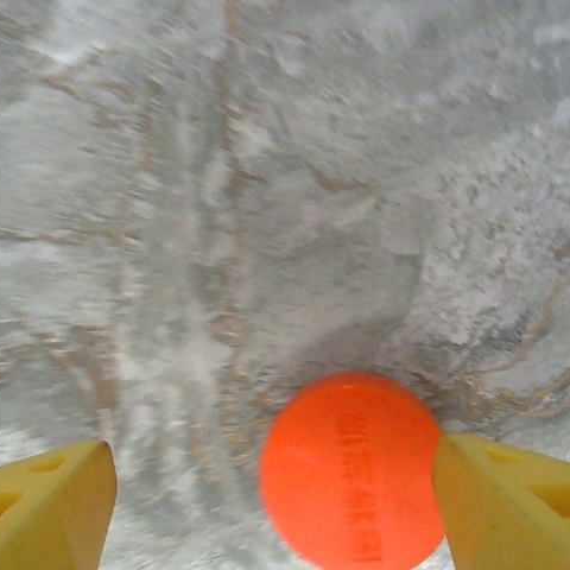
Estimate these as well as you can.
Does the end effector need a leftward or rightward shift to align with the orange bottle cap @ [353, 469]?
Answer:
right
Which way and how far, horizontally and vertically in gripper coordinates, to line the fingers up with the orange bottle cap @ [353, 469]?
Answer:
right by 0.8 in / down by 0.9 in
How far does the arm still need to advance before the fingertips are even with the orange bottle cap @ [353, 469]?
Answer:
0.7 in
